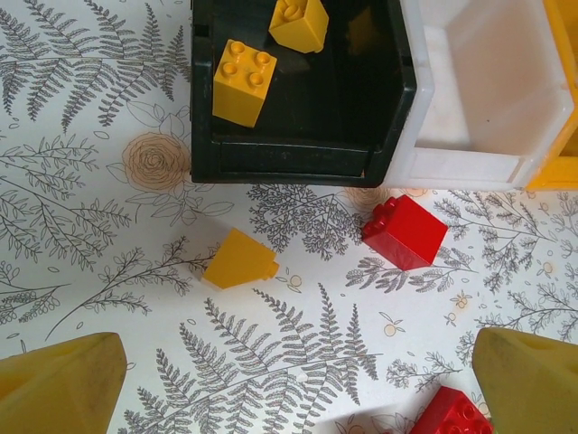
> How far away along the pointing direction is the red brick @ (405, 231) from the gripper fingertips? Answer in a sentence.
The forward offset of the red brick @ (405, 231) from the gripper's fingertips along the gripper's pointing direction is 5.1 inches.
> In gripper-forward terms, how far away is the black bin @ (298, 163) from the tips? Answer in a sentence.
Depth-wise, along the approach, the black bin lies in front of the fingers by 5.2 inches.
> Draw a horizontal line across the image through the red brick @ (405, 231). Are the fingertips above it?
No.
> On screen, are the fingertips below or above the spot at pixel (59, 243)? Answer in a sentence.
The fingertips appear below the spot at pixel (59, 243) in the image.
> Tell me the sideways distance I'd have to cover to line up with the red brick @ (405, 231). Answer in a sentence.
Compared with the fingertips, the red brick @ (405, 231) sits off to the side by 2.8 inches to the right.
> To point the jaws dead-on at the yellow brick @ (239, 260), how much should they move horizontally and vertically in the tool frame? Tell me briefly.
Move 1.2 inches to the left and 1.3 inches down.
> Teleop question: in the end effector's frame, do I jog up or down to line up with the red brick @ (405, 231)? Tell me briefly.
It's down.
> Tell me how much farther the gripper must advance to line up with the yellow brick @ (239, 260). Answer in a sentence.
The approach-axis offset between the TCP and the yellow brick @ (239, 260) is 3.6 inches.
